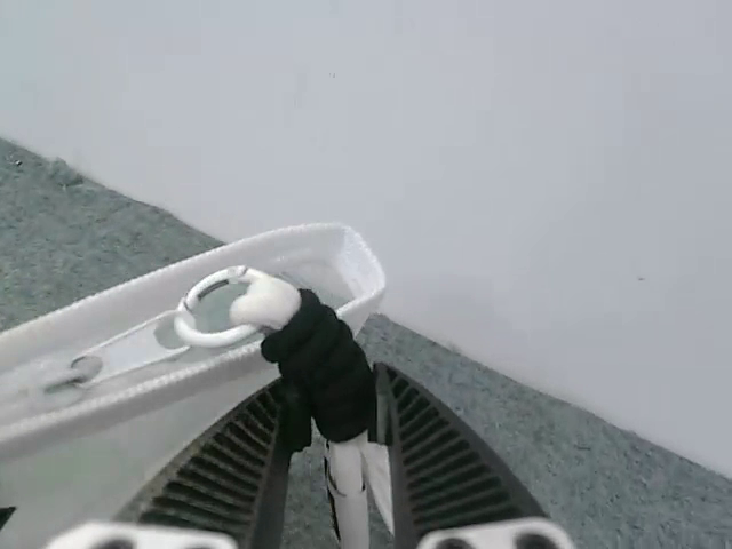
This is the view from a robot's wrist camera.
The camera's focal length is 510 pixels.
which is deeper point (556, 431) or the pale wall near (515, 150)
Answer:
Point (556, 431) is the farther one.
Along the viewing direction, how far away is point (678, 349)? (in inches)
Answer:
About 15.4 inches.
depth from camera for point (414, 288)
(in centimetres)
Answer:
I'd estimate 44.2 centimetres.
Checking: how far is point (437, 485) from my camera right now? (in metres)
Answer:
About 0.088 metres from the camera.
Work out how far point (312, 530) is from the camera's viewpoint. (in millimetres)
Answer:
Looks like 301 millimetres.
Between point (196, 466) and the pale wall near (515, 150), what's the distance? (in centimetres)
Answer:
approx 31.7 centimetres
